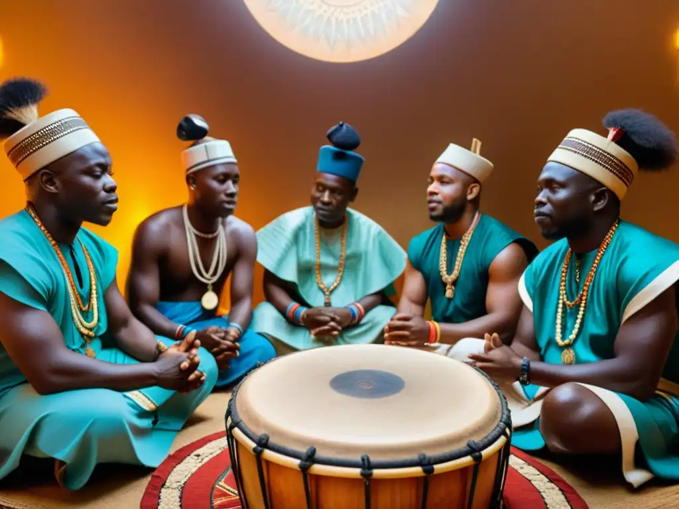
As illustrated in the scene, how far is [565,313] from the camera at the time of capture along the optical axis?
253 centimetres

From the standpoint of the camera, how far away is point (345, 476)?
4.66ft

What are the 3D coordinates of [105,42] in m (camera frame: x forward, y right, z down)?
(3.97, -1.70, -1.55)

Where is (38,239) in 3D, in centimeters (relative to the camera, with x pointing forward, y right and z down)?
(225, -124, -6)

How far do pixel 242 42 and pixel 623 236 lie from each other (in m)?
3.10

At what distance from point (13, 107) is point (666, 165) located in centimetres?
282

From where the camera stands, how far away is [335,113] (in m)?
4.34

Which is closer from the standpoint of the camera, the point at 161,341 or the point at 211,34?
the point at 161,341

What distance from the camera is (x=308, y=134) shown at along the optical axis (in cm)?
438

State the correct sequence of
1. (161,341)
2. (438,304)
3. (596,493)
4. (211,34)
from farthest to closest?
1. (211,34)
2. (438,304)
3. (161,341)
4. (596,493)

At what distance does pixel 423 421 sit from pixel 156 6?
3727mm

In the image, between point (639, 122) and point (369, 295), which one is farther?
point (369, 295)

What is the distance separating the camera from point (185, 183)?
4301mm

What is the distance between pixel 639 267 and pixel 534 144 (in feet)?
6.77

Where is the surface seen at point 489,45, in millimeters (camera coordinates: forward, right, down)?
(4055, 1111, -1555)

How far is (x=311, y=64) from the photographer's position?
14.0ft

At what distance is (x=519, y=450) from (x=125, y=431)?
1.72 m

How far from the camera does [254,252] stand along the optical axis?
141 inches

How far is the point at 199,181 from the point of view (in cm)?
330

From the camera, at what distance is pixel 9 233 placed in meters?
2.16

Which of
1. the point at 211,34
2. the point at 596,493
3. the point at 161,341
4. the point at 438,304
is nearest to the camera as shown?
the point at 596,493

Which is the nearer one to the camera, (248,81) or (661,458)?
(661,458)

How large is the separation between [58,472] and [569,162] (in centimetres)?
249
